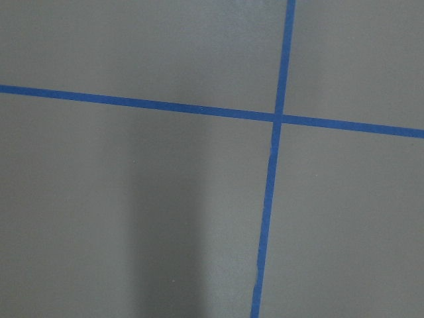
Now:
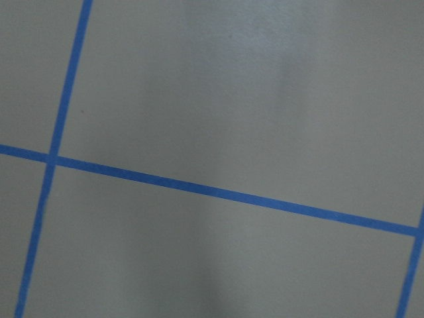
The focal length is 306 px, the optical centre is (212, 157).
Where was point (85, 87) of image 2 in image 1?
out of view
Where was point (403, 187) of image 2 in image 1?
[255, 79]
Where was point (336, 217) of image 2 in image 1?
[200, 111]
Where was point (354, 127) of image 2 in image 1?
[207, 31]
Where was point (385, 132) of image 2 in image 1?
[235, 32]
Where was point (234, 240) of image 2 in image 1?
[115, 139]
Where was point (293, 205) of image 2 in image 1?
[161, 104]
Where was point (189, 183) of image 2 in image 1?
[73, 93]
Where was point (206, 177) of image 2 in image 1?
[86, 86]
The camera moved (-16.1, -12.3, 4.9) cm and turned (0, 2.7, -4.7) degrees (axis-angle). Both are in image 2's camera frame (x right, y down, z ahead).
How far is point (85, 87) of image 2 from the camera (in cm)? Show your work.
In image 1: out of view, so can't triangulate
Depth ≈ 32.4 cm
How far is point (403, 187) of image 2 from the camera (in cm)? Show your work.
In image 1: (255, 79)
Lens distortion: small
Corrected for the turn = (255, 79) rotated by (0, -2.7, 4.7) degrees = (247, 83)
Shift in x = 247 − 403 = -156 px
Pixels from centre = 247 − 212 = 35 px
Depth = (focal length × move right − pixels from centre × move ahead) ÷ shift = (306 × (-16.1) − 35 × 4.9) ÷ (-156) = (-4926.6 − 171.5) ÷ (-156) = -5098.1 ÷ (-156) = 32.7 cm
